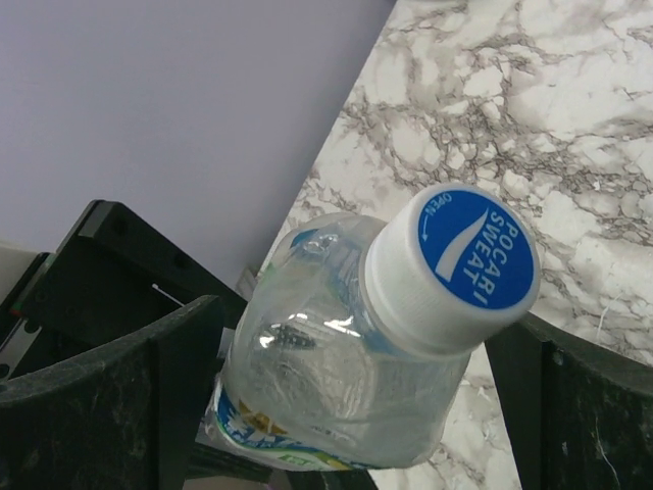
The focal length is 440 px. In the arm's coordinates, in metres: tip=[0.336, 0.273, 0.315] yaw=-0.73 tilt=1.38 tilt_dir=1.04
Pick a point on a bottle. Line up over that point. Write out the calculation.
Bottle: pixel (307, 402)
Where the gripper would land: (349, 302)
Offset right in the image ≈ 0.010 m, after correcting for the viewing angle (in raw pixels, the point is left of the landing spot)
Offset up in the image ≈ -0.034 m
Image right, in the arm's axes = (cos(yaw), sin(yaw)) = (cos(-0.73), sin(-0.73)) = (0.745, -0.667)
Image up, in the arm's axes = (-sin(yaw), cos(yaw)) = (0.667, 0.745)
Move = offset right · image right + offset up · image up = 0.010 · (0.745, -0.667) + (-0.034) · (0.667, 0.745) = (-0.015, -0.032) m
New position = tip + move = (0.336, 0.273) + (-0.015, -0.032) = (0.321, 0.241) m
Distance to move = √((-0.015)² + (-0.032)²) = 0.035 m
Lined up to begin with (within 0.02 m)? 0.035 ≥ 0.02, so no
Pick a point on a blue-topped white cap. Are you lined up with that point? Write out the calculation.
Blue-topped white cap: pixel (451, 275)
Where the gripper would land: (349, 302)
Offset right in the image ≈ 0.064 m
Offset up in the image ≈ -0.016 m, after correcting for the viewing angle (in raw pixels, the point is above the landing spot)
Image right, in the arm's axes = (cos(yaw), sin(yaw)) = (cos(-0.73), sin(-0.73)) = (0.745, -0.667)
Image up, in the arm's axes = (-sin(yaw), cos(yaw)) = (0.667, 0.745)
Move = offset right · image right + offset up · image up = 0.064 · (0.745, -0.667) + (-0.016) · (0.667, 0.745) = (0.037, -0.055) m
New position = tip + move = (0.336, 0.273) + (0.037, -0.055) = (0.373, 0.218) m
Distance to move = √(0.037² + (-0.055)²) = 0.066 m
Lined up (within 0.02 m)? 0.066 ≥ 0.02, so no
